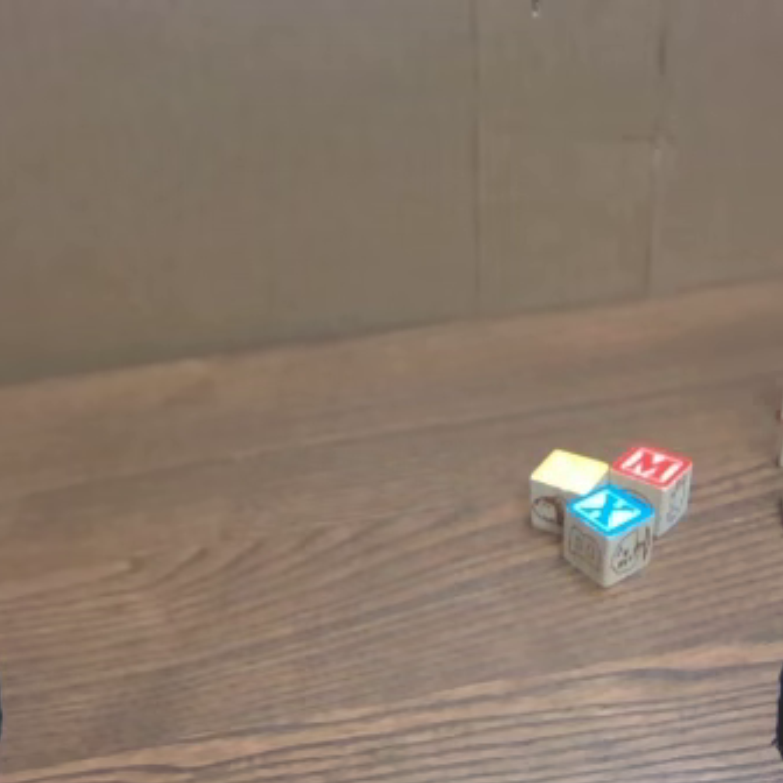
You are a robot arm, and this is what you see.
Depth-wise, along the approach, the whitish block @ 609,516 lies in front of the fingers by 22 cm.
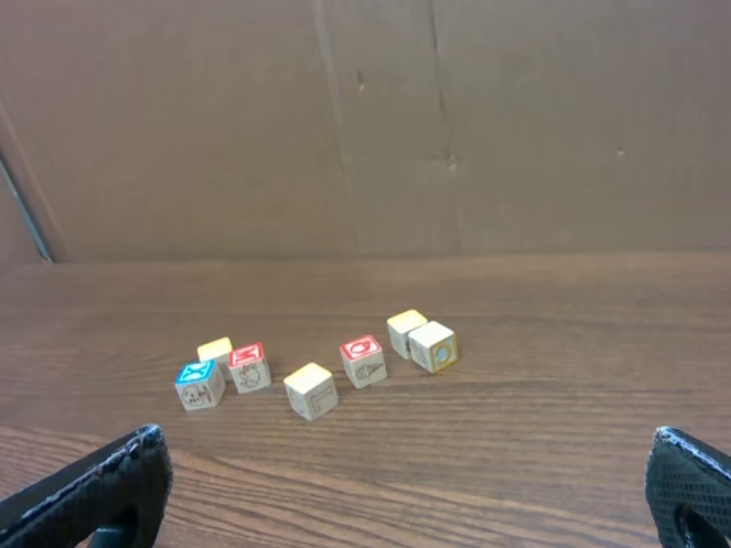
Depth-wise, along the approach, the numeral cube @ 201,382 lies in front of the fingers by 27 cm.
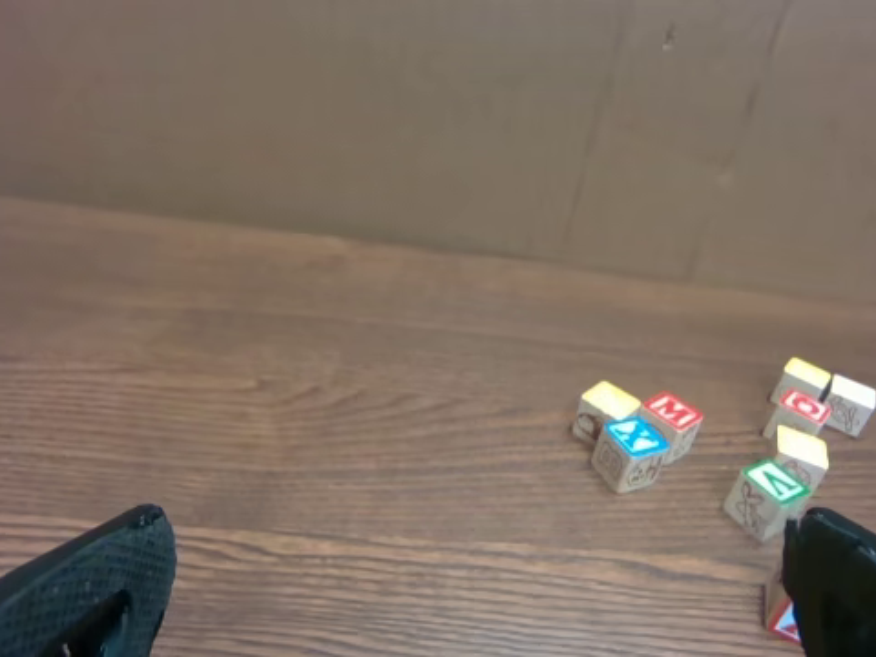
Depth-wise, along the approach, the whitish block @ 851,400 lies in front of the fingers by 30 cm.
